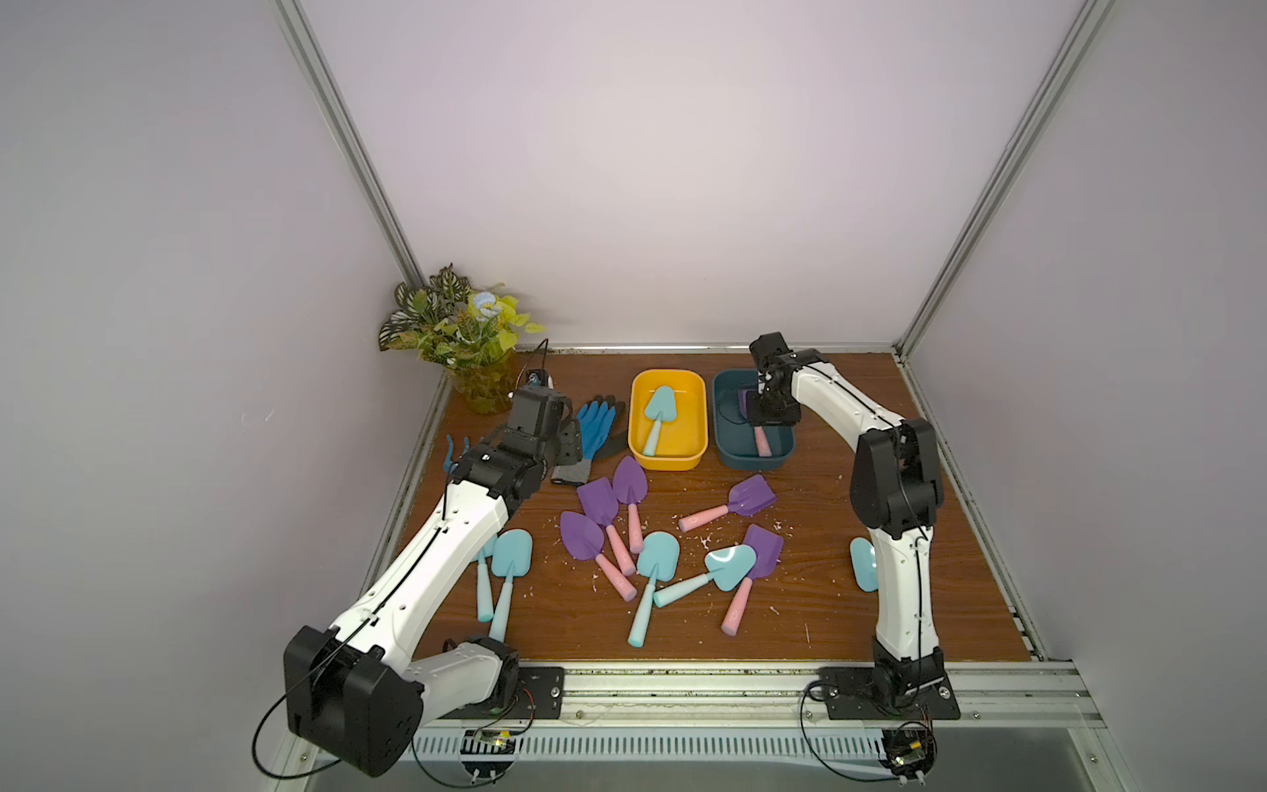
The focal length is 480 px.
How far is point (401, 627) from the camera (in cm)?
41.7
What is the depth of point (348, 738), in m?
0.394
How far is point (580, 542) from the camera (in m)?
0.907
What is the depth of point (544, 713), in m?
0.733
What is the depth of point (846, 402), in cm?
65.2
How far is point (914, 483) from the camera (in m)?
0.595
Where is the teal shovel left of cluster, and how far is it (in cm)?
(662, 406), 110.5 cm
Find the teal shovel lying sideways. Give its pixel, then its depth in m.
(727, 565), 0.876 m
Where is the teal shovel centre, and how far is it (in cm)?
(656, 562), 88.1 cm
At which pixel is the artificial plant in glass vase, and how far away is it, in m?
(474, 332), 0.997 m
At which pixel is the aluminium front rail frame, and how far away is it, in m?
(643, 728), 0.726 m
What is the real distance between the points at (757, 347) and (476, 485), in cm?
54.1
